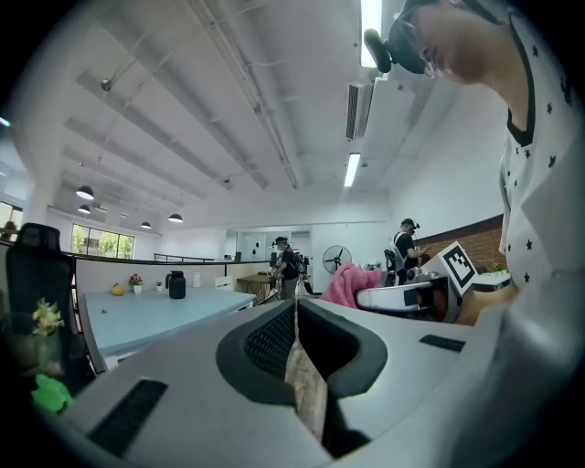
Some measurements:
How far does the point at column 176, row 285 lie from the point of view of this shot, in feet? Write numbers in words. Three feet
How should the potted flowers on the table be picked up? Gently by the pot, keeping it upright.
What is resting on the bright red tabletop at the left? The tabletop is light blue, not red; a dark container and small plants are on it.
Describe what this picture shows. A fisheye view of a bright indoor workspace with a white ceiling, tables, a few people wearing headgear, and a dark gripper in the foreground.
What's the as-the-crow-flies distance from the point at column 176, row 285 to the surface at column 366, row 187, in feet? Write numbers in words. Sixteen feet
